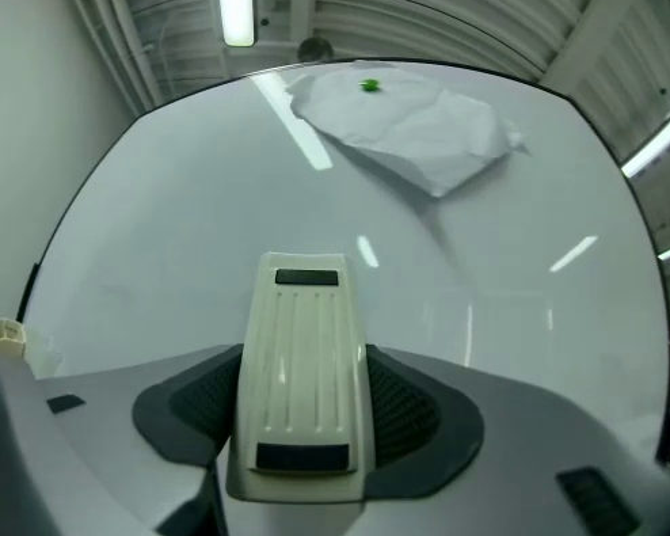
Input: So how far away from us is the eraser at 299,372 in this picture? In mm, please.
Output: about 81 millimeters
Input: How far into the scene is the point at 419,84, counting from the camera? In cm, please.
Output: about 23 centimeters
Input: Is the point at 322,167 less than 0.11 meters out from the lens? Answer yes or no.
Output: no
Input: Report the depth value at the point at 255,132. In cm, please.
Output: about 22 centimeters
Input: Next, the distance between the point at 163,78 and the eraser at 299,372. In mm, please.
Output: about 2281 millimeters
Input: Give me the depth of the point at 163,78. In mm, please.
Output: about 908 millimeters
